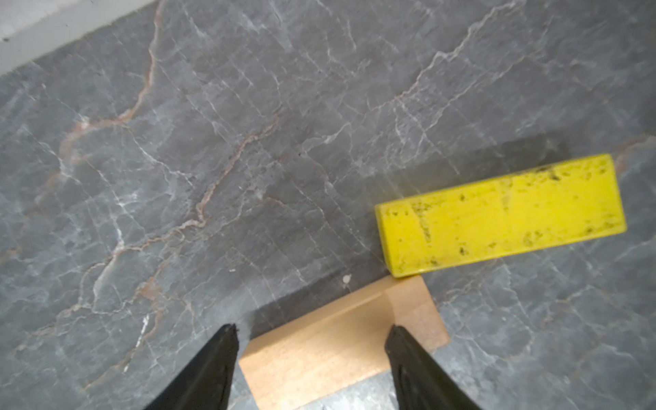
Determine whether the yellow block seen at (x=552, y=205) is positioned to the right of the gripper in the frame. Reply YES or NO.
YES
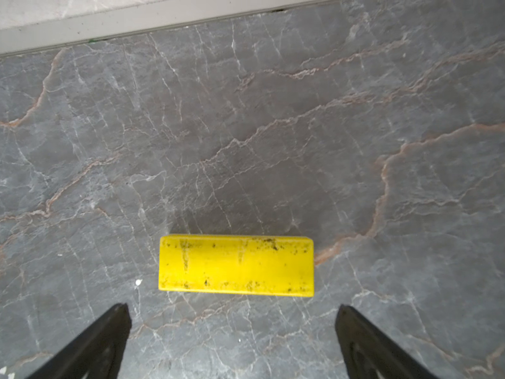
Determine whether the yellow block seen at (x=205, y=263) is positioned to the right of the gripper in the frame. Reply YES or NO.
NO
